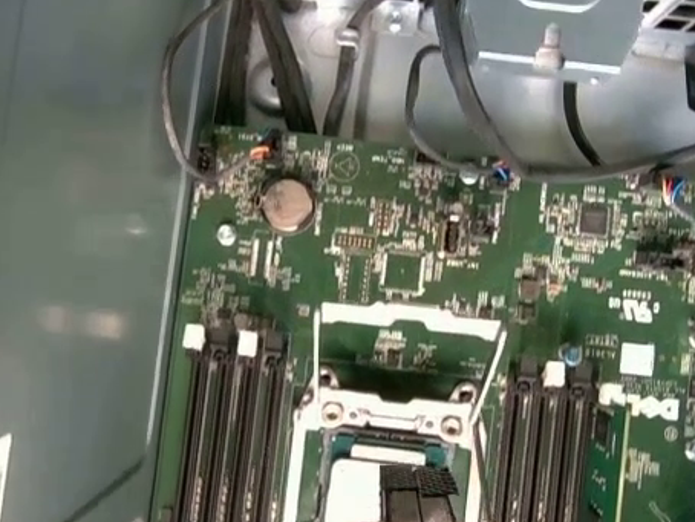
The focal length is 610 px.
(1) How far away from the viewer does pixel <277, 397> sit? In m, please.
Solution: 0.240 m
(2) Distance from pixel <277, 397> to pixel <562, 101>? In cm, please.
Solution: 17.0 cm
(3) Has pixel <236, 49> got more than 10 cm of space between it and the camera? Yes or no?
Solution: Yes
